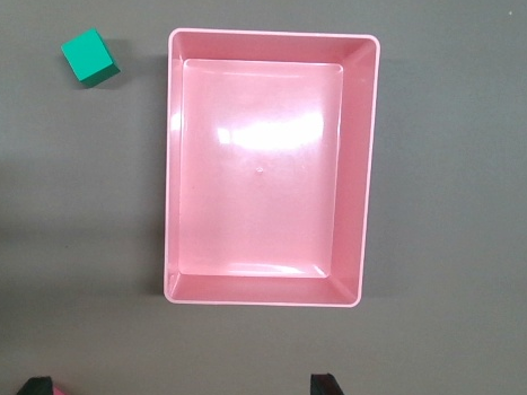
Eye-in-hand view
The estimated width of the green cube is 49 millimetres.
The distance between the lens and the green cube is 537 millimetres.
